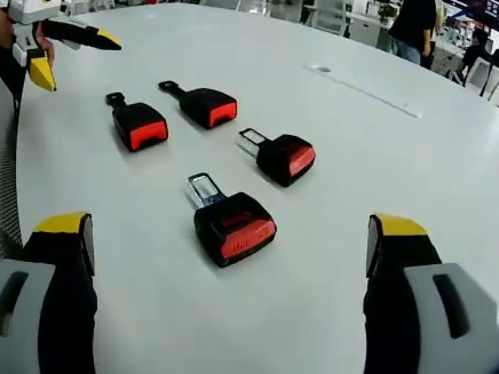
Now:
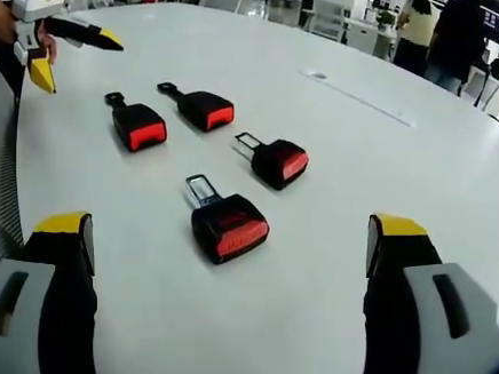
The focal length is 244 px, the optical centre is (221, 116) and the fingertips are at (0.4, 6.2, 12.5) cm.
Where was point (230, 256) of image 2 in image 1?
[235, 258]
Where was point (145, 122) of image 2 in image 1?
[146, 121]
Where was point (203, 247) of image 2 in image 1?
[206, 249]
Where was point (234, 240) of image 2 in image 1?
[239, 241]
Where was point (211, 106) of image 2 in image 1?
[213, 103]
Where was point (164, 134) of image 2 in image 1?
[165, 132]
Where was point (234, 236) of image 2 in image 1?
[239, 236]
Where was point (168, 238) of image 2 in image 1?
[170, 239]
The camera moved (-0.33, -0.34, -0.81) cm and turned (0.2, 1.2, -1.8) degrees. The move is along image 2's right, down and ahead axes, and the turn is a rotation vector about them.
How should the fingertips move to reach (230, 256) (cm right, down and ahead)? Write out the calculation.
Match in image 1: (235, 258)
Lens distortion: too large to triangulate
Depth by eye: about 16.6 cm
Right of the camera: about 0.7 cm
Down from the camera: about 10.8 cm
Offset = (right, down, depth) - fingertips = (0.7, 10.8, 16.6) - (0.4, 6.2, 12.5) = (0.3, 4.6, 4.1) cm
Would the fingertips close on that exact spot? no
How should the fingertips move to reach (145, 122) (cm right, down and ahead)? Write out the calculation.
Match in image 1: (146, 121)
Lens distortion: small
With the camera's turn undone = (146, 121) rotated by (-0.2, -1.2, 1.8) degrees = (140, 119)
Parallax in x = 140 - 145 = -5 px, too small to triangulate
Depth by eye: about 27.4 cm
Right of the camera: about -8.7 cm
Down from the camera: about 0.7 cm
Offset = (right, down, depth) - fingertips = (-8.7, 0.7, 27.4) - (0.4, 6.2, 12.5) = (-9.1, -5.5, 14.9) cm
Would the fingertips close on that exact spot? no
